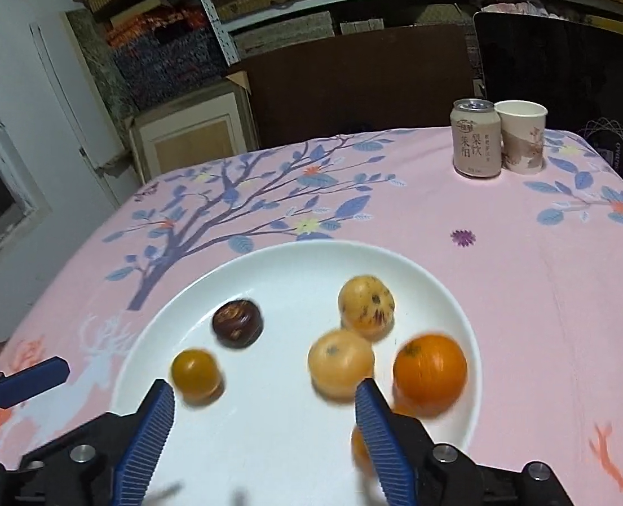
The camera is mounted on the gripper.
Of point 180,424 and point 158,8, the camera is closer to point 180,424.
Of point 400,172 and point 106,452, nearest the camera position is point 106,452.
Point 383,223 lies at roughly 14.6 in from the camera.
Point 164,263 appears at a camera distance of 16.1 in.
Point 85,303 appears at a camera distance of 15.1 in.
